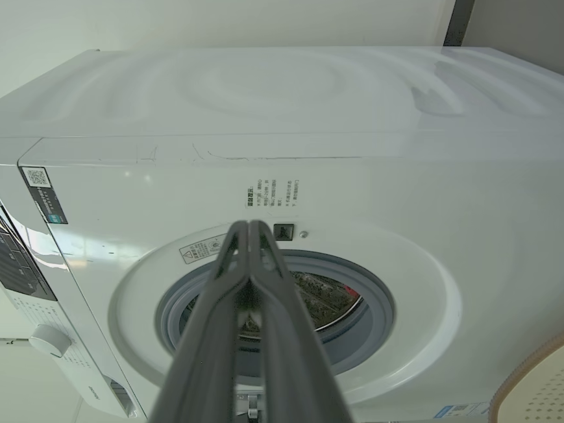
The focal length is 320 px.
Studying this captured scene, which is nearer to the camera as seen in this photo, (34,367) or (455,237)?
(455,237)

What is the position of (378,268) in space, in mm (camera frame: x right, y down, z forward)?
(117, 70, 409)

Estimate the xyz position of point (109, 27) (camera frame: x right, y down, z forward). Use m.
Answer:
(-0.408, -0.438, 0.706)

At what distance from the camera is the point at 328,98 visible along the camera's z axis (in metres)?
0.41

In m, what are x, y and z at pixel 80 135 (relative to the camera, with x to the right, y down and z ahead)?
(-0.203, -0.077, 0.300)

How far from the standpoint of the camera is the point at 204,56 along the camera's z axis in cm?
60.4

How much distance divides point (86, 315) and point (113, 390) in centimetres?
23.8

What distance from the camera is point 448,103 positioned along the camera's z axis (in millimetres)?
415

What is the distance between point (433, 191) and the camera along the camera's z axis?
0.32 meters

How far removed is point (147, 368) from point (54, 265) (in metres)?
0.27

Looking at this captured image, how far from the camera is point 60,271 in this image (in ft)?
1.13

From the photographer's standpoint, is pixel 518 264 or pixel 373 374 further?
pixel 373 374

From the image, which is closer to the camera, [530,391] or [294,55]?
[530,391]

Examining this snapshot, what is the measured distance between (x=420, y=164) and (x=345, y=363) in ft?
1.30

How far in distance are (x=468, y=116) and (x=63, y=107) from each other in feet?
1.56

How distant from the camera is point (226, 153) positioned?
28.3 centimetres

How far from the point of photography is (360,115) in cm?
36.9

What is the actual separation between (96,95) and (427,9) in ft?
2.51

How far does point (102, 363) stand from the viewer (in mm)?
480

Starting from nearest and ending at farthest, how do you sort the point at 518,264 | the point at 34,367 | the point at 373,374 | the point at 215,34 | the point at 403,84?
the point at 518,264
the point at 403,84
the point at 373,374
the point at 215,34
the point at 34,367

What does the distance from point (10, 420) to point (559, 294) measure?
1.66 meters

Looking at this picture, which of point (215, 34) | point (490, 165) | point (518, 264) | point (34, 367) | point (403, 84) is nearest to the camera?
point (490, 165)

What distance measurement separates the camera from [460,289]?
413mm
